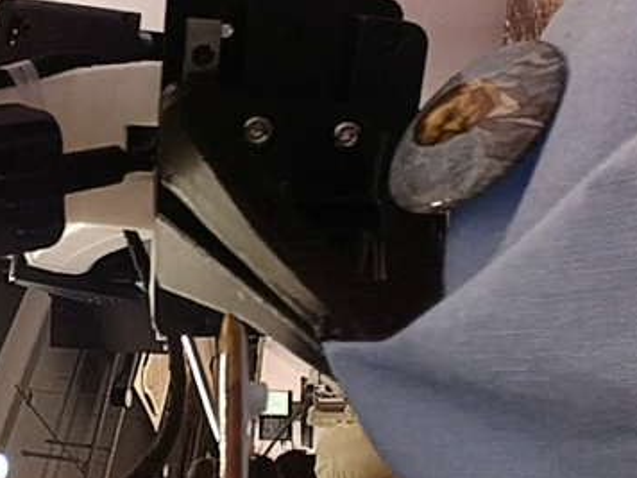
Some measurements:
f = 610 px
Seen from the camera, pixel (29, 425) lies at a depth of 175 inches.
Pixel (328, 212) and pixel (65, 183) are 3 inches apart.
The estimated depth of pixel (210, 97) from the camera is 5 inches.
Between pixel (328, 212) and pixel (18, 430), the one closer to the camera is pixel (328, 212).
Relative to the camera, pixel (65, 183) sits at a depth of 6 inches.
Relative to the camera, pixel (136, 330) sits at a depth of 40 inches.
